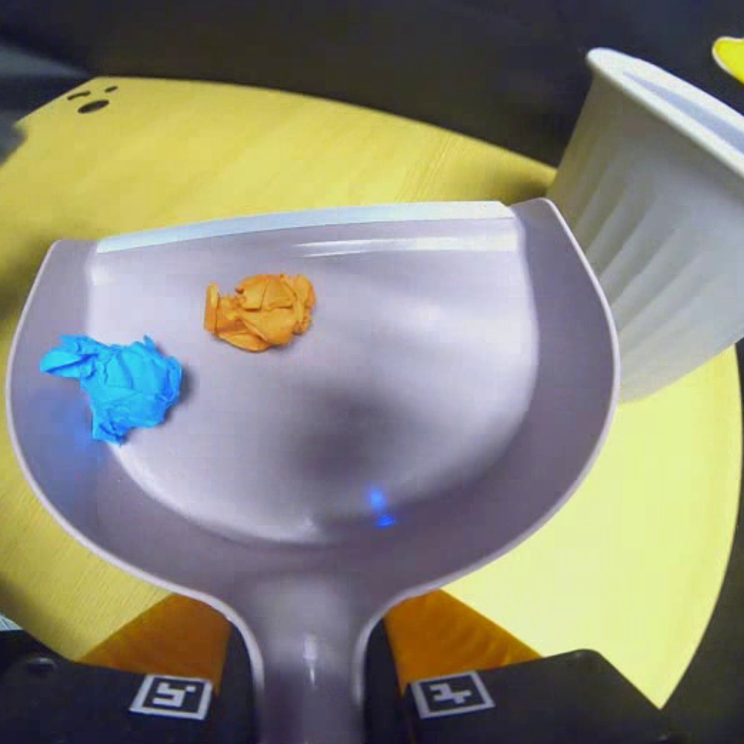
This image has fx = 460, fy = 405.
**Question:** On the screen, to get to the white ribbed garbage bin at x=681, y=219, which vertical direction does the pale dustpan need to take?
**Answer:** up

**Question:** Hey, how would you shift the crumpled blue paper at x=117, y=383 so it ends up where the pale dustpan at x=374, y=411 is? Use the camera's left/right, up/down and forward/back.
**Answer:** right 9.4 cm; down 1.1 cm; back 0.4 cm

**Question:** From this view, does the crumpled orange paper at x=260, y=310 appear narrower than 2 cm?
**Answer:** no

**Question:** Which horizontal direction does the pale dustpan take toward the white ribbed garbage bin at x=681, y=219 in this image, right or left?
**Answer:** right

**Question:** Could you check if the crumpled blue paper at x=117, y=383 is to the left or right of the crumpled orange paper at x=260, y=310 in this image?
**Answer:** left

